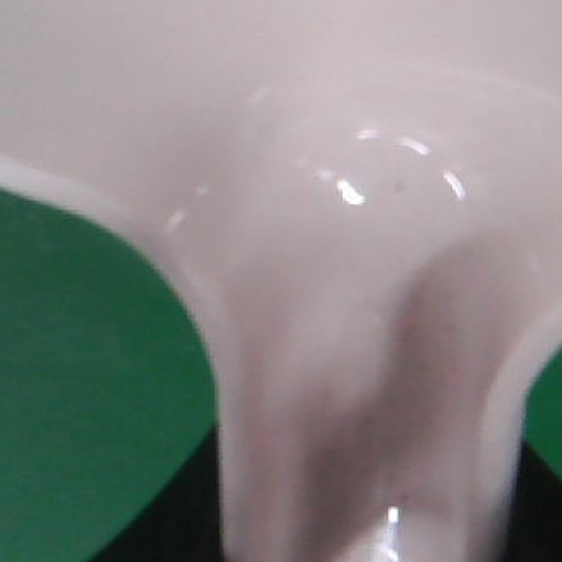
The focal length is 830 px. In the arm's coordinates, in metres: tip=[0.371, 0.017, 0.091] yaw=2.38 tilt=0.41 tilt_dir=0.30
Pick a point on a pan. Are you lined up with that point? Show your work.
Pan: at (382, 88)
Where the gripper would land: (356, 459)
Gap right in the image ≈ -0.004 m
Gap up in the image ≈ 0.042 m
Image right, in the arm's axes = (cos(yaw), sin(yaw)) = (cos(2.38), sin(2.38)) = (-0.724, 0.690)
Image up, in the arm's axes = (-sin(yaw), cos(yaw)) = (-0.690, -0.724)
Move = gap right * image right + gap up * image up = -0.004 * (-0.724, 0.690) + 0.042 * (-0.690, -0.724) = (-0.026, -0.033) m
New position = tip + move = (0.371, 0.017) + (-0.026, -0.033) = (0.345, -0.016) m
Length of the move = sqrt((-0.026)^2 + (-0.033)^2) = 0.042 m
Lined up (within 0.02 m)? 0.042 >= 0.02, so no
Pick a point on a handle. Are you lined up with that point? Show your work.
Handle: at (363, 559)
Where the gripper would land: (356, 459)
Gap right in the image ≈ 0.005 m
Gap up in the image ≈ 0.013 m (measured parallel to the ground, though from here the point appears below the landing spot)
Image right, in the arm's axes = (cos(yaw), sin(yaw)) = (cos(2.38), sin(2.38)) = (-0.724, 0.690)
Image up, in the arm's axes = (-sin(yaw), cos(yaw)) = (-0.690, -0.724)
Move = gap right * image right + gap up * image up = 0.005 * (-0.724, 0.690) + 0.013 * (-0.690, -0.724) = (-0.013, -0.006) m
New position = tip + move = (0.371, 0.017) + (-0.013, -0.006) = (0.358, 0.011) m
Length of the move = sqrt((-0.013)^2 + (-0.006)^2) = 0.014 m
Lined up (within 0.02 m)? 0.014 < 0.02, so yes
